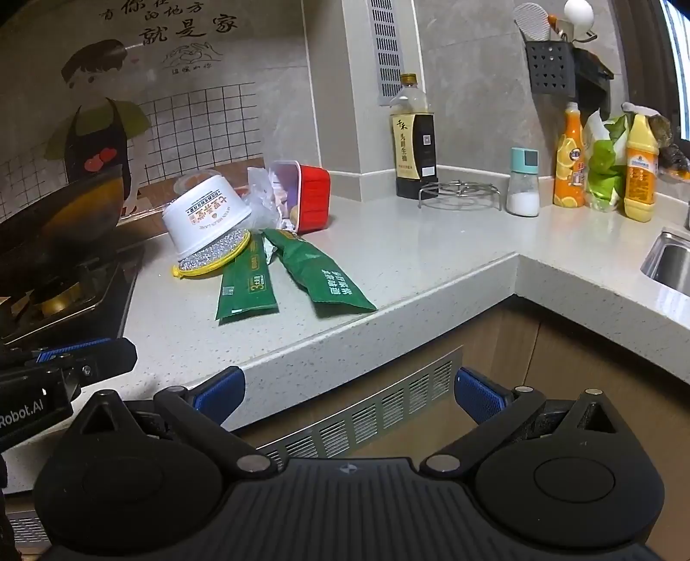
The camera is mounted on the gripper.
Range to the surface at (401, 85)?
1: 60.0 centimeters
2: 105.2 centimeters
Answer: 1
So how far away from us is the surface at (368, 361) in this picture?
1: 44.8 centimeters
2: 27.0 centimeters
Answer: 2
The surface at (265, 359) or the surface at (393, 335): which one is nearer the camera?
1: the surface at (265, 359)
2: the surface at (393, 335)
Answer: 1
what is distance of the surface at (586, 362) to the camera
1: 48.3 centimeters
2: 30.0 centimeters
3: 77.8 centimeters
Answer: 2
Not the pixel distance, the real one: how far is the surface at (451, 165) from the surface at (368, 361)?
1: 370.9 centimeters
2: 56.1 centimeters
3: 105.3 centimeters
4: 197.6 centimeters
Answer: 2
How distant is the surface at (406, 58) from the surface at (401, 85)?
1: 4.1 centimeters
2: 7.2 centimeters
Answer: 2
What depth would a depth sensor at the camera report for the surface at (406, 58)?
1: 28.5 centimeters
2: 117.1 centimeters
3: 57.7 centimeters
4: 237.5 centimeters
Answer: 3
